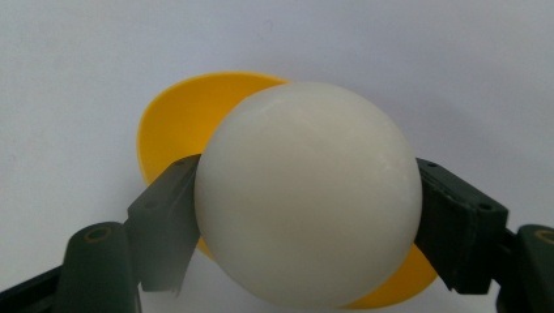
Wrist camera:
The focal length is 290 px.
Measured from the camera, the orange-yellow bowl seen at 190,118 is 5.5 inches away.
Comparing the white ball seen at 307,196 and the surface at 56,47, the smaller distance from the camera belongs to the white ball seen at 307,196.
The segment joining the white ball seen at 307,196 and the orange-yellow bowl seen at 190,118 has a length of 3.6 inches.
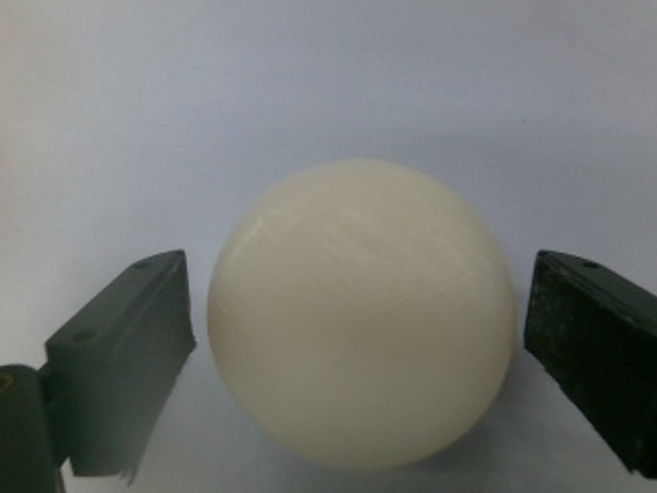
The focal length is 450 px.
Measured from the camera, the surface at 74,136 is 5.7 inches away.
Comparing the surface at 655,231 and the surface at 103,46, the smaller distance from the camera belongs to the surface at 655,231.
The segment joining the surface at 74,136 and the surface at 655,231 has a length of 6.9 inches.
